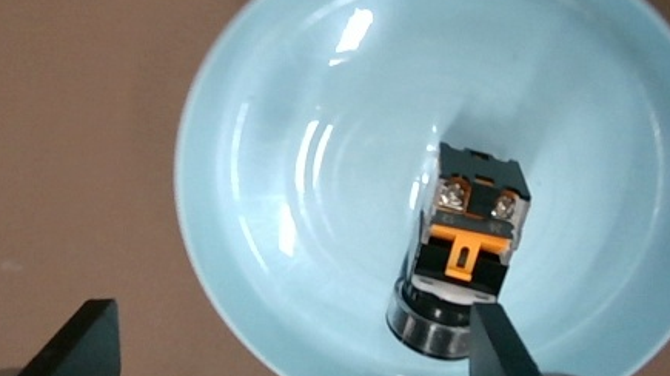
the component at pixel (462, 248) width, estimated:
3 cm
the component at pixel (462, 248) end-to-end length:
7 cm
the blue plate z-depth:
21 cm
